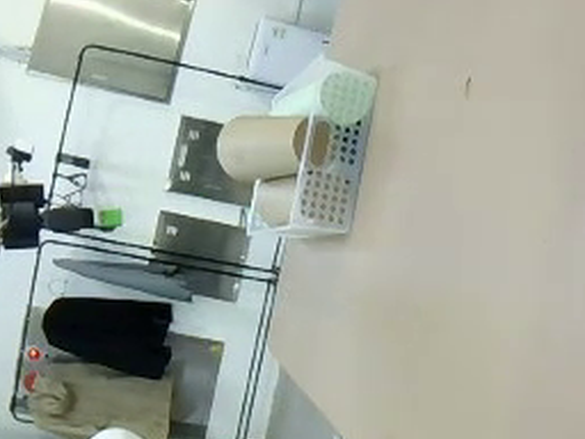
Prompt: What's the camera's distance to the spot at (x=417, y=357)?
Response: Roughly 27.1 in.

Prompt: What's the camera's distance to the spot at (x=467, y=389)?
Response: Roughly 23.0 in.

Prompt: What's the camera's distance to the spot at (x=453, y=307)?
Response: Roughly 25.0 in.

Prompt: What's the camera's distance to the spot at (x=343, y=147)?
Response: Roughly 35.6 in.

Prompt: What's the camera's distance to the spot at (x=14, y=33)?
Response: Roughly 157.6 in.

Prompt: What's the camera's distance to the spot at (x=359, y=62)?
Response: Roughly 41.4 in.

